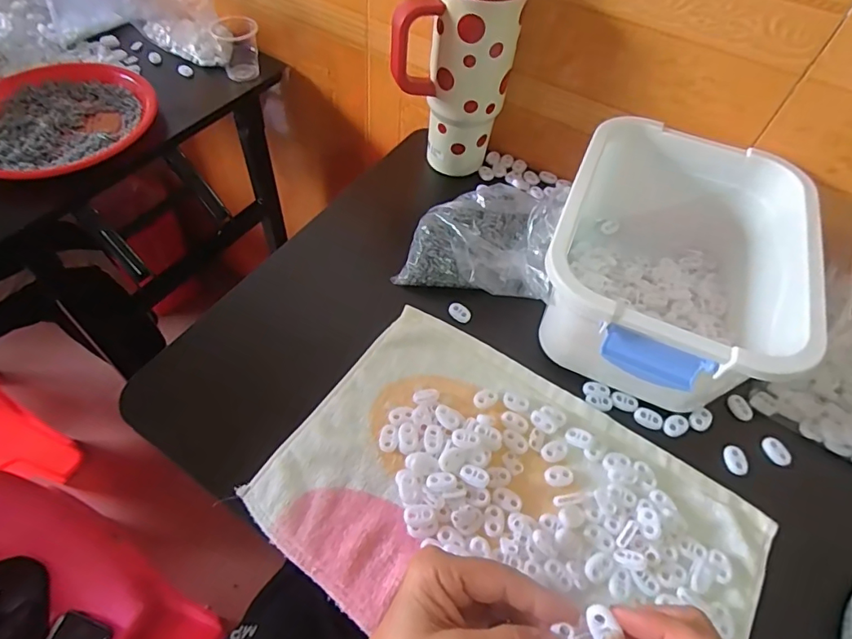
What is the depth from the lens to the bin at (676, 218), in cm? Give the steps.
Edge pixels: (676, 129), (676, 412)
Actual span across the line of sight ≈ 25.1 cm
Span in pixels = 412 - 129 = 283 px
Focal length ≈ 500 px
Distance from the camera = focal length × actual span / span in pixels = 500 × 25.1 / 283 = 44.3 cm
